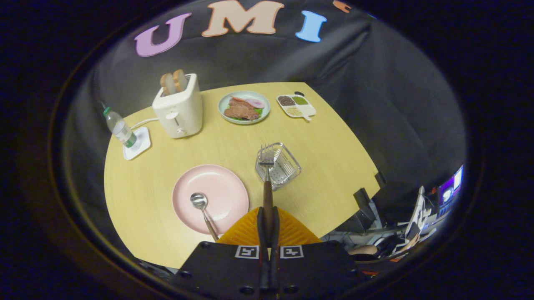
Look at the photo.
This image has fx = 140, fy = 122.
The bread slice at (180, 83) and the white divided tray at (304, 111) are 502 mm apart.
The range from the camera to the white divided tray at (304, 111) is 558 mm.
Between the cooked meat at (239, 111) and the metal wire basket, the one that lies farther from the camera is the cooked meat.
